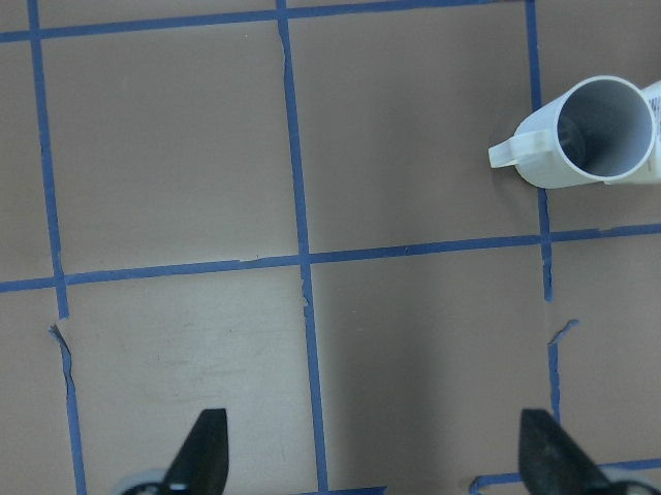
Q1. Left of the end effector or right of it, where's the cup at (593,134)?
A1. right

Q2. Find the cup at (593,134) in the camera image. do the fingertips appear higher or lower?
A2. lower

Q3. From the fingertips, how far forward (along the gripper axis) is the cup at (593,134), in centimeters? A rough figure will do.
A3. approximately 30 cm

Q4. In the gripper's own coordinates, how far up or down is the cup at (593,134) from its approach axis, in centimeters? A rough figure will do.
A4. 13 cm up

